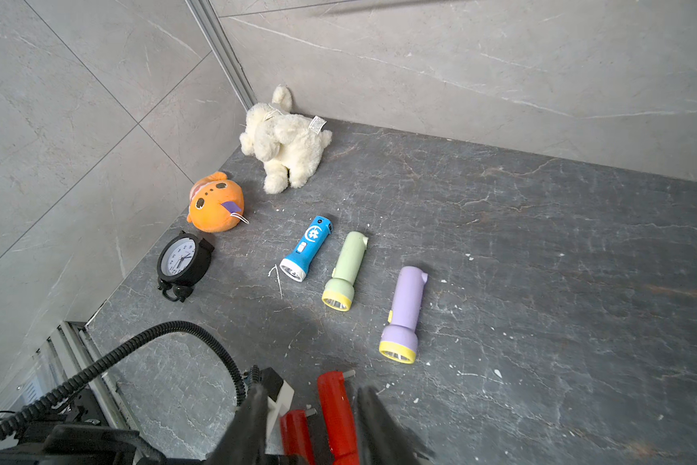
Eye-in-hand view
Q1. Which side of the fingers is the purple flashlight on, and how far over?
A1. 4.2 inches to the right.

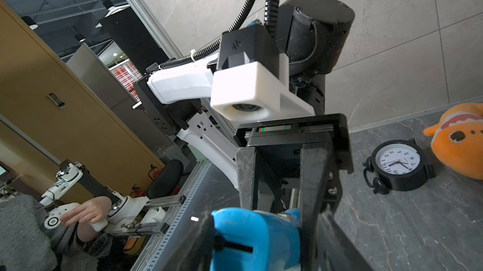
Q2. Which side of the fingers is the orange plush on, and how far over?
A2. 13.7 inches to the right.

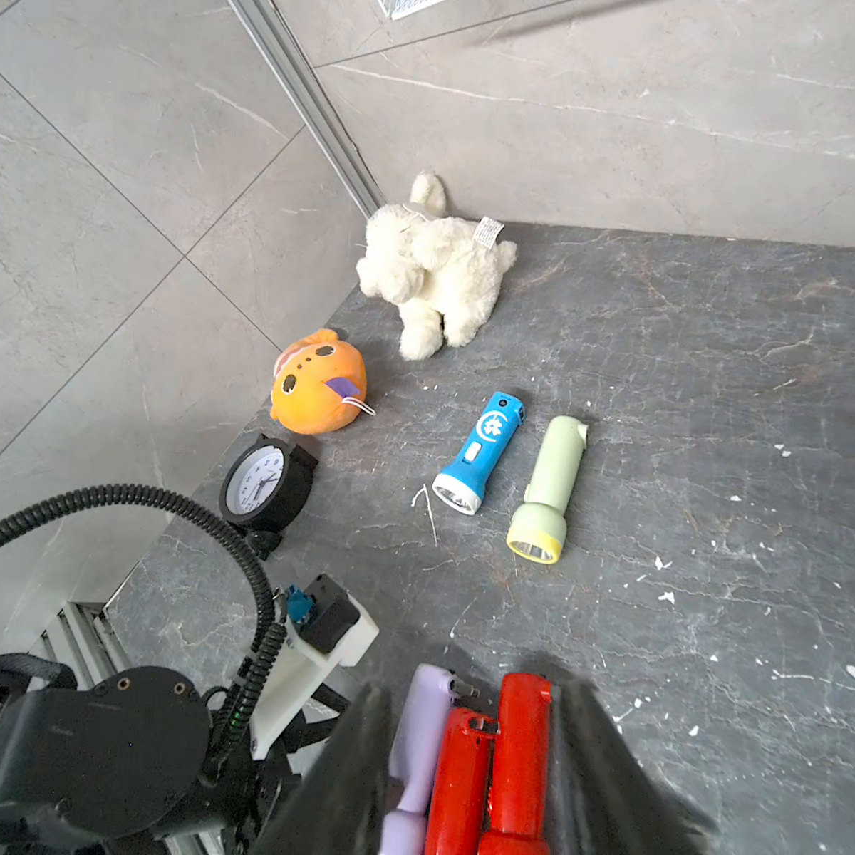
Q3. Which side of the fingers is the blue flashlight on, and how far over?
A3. 0.9 inches to the left.

